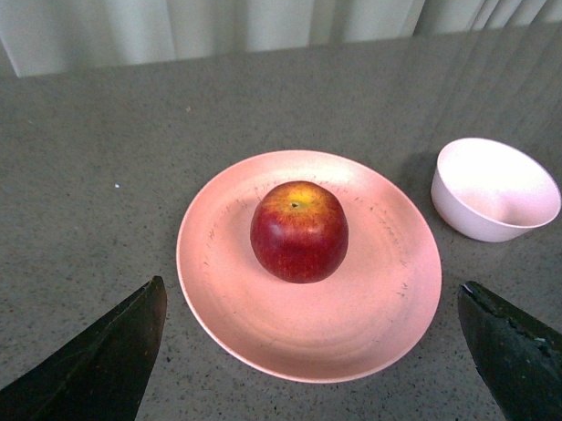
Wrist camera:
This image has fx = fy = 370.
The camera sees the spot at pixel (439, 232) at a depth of 0.364 m.
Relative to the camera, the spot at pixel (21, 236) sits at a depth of 0.320 m.
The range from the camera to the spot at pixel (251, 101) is 0.481 m.
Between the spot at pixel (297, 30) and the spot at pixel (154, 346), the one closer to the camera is the spot at pixel (154, 346).
